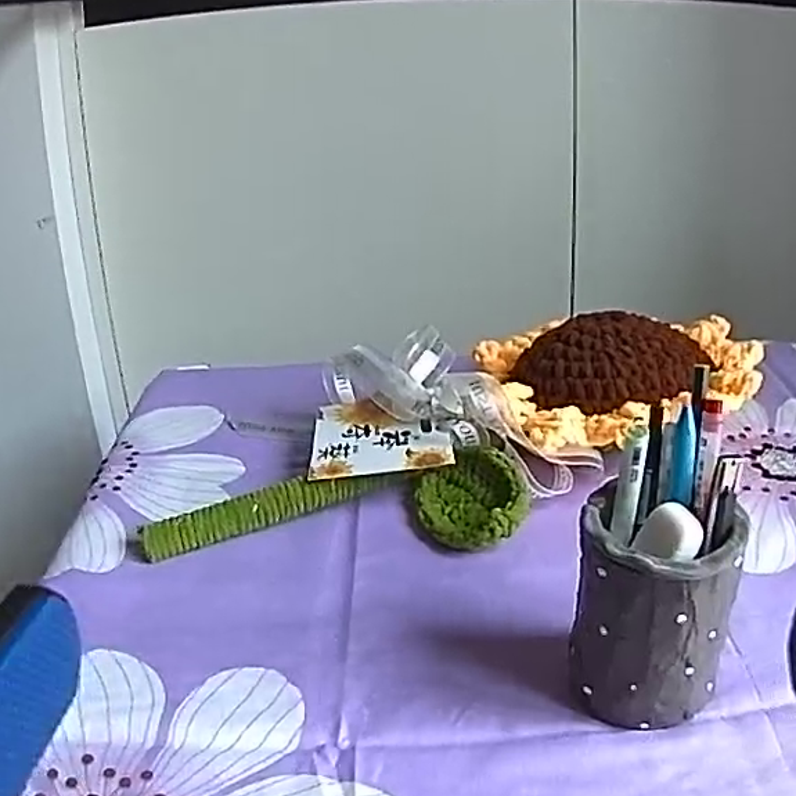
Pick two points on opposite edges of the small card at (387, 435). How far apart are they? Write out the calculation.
Real size ≈ 9.0 cm
Endpoints: (312, 444), (447, 429)
Apparent size = √((447 - 312)² + (444 - 429)²) = 136 px
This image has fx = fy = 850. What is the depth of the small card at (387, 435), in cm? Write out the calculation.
Depth = focal length · real size / apparent size = 850 · 9.0 / 136 = 56.2 cm
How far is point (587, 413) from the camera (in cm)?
54.0
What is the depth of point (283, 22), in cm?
80.5
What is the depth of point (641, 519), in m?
0.360
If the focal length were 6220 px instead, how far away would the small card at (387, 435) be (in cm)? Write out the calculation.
Depth = focal length · real size / apparent size = 6220 · 9.0 / 136 = 411.6 cm
